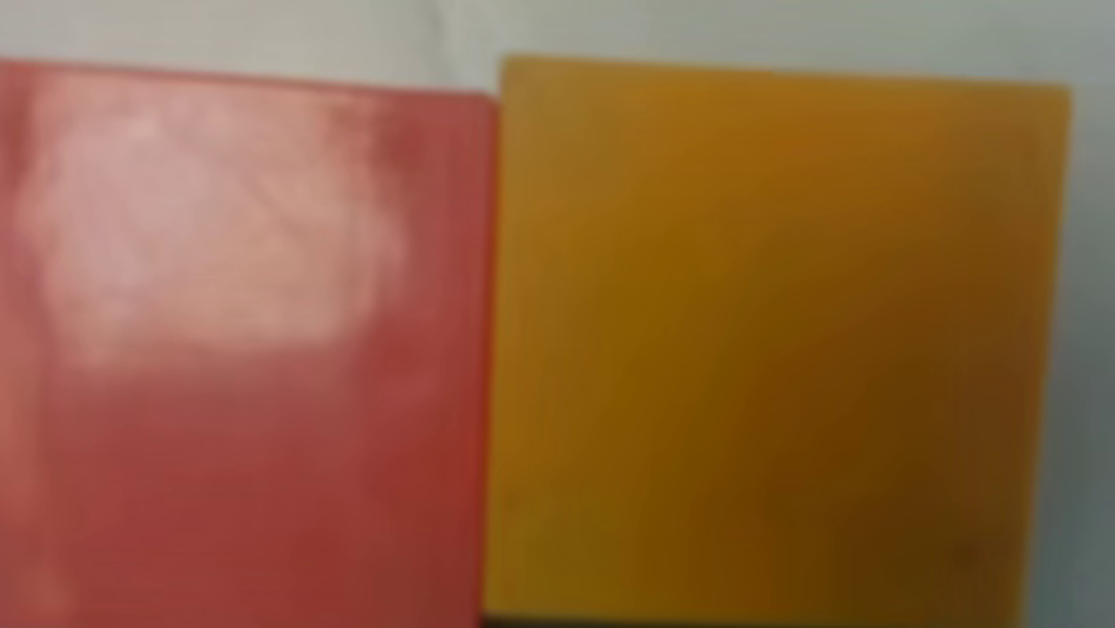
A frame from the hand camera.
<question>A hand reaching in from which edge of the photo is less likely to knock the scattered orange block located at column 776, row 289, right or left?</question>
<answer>left</answer>
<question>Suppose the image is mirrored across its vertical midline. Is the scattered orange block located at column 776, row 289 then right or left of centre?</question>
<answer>left</answer>
